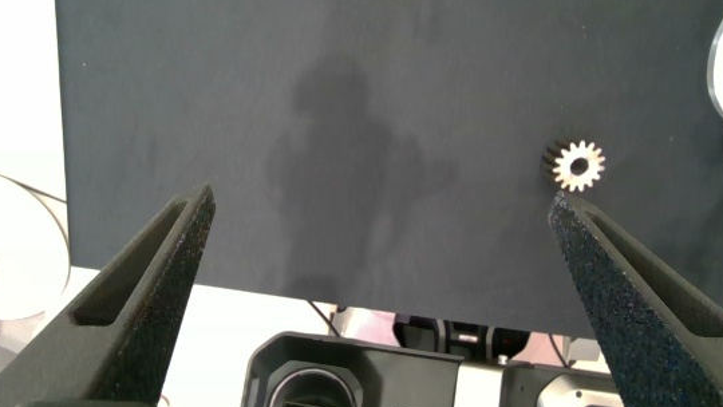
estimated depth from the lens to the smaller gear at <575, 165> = 0.373 m
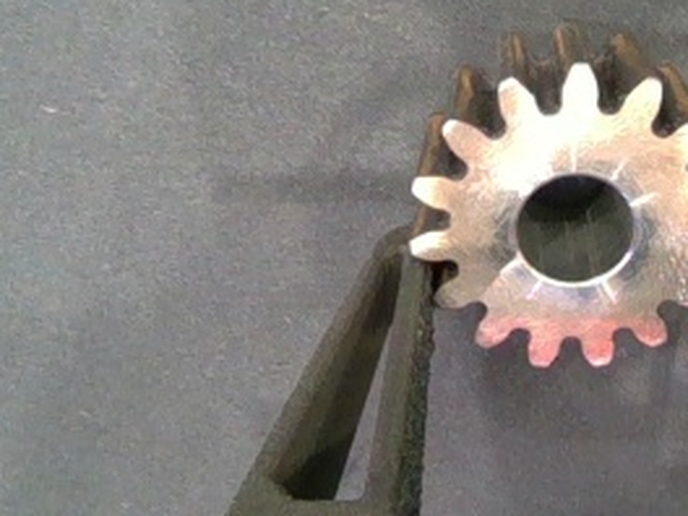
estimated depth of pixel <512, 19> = 0.117 m
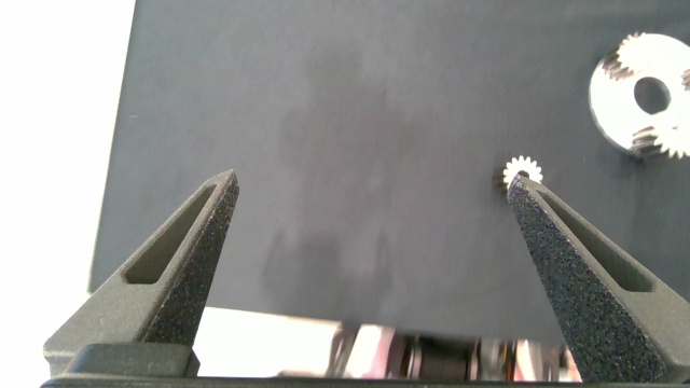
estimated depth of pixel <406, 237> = 0.379 m
